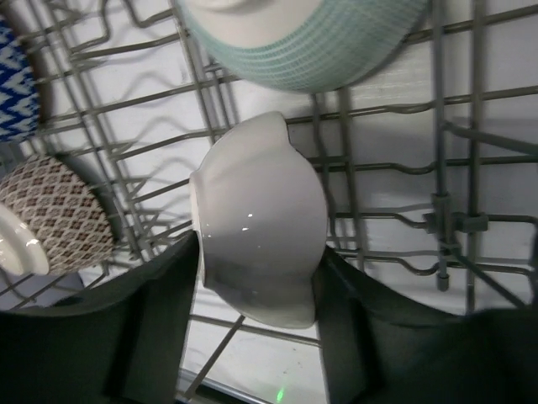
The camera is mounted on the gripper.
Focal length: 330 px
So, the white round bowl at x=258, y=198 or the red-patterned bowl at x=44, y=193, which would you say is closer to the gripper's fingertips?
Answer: the white round bowl
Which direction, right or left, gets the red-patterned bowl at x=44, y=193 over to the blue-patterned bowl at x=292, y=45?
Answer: right
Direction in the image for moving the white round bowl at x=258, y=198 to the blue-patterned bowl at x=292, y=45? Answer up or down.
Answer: up
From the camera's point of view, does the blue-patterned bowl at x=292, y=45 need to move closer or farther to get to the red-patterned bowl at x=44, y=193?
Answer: farther
